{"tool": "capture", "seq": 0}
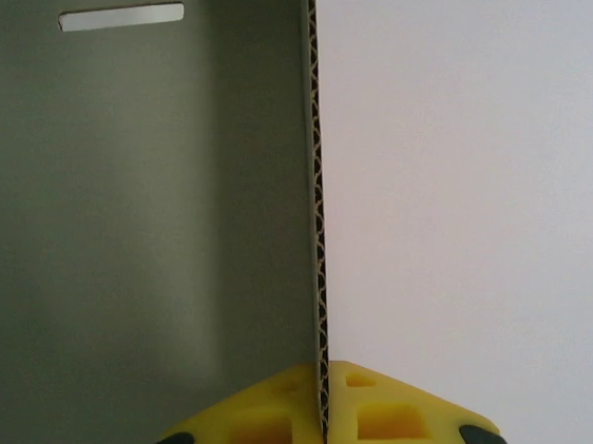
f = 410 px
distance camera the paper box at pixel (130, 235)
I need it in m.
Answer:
I'd say 0.126 metres.
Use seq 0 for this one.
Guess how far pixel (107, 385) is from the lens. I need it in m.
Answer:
Depth: 0.127 metres.
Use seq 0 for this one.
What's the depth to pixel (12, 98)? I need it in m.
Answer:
It's about 0.128 metres away.
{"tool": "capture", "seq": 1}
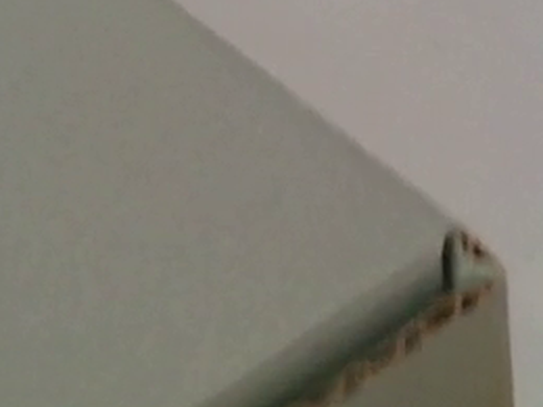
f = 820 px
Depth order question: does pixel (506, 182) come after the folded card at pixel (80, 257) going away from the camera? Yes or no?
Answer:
yes
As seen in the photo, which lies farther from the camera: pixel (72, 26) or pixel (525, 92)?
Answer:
Looks like pixel (525, 92).
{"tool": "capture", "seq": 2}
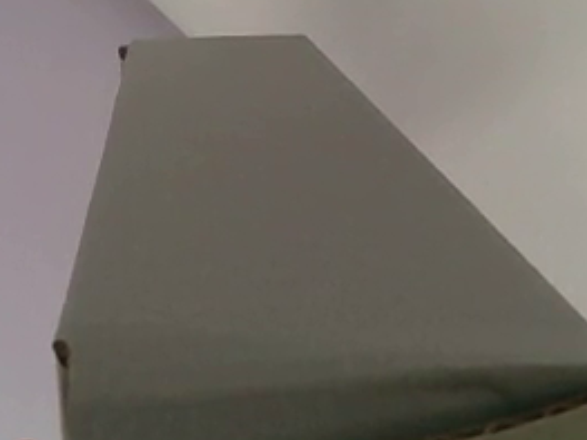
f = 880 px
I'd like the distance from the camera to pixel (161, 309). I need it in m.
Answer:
0.061 metres.
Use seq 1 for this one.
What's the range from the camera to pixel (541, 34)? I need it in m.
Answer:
Maybe 0.306 metres.
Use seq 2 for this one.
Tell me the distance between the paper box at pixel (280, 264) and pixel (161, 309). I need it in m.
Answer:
Straight line: 0.012 metres.
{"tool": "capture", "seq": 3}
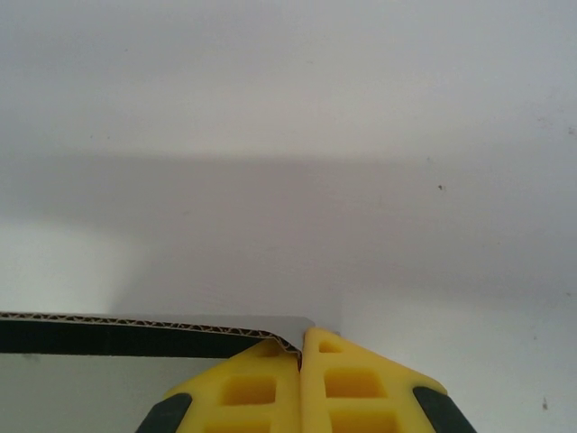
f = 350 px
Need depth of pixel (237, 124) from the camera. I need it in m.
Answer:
I'd estimate 0.255 metres.
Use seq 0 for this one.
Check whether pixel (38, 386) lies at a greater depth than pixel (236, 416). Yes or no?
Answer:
yes
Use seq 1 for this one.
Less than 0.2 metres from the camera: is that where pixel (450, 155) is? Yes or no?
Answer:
no
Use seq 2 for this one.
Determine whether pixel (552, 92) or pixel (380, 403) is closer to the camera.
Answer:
Pixel (380, 403) is closest.
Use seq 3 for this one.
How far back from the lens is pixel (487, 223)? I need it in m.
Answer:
Estimated at 0.205 metres.
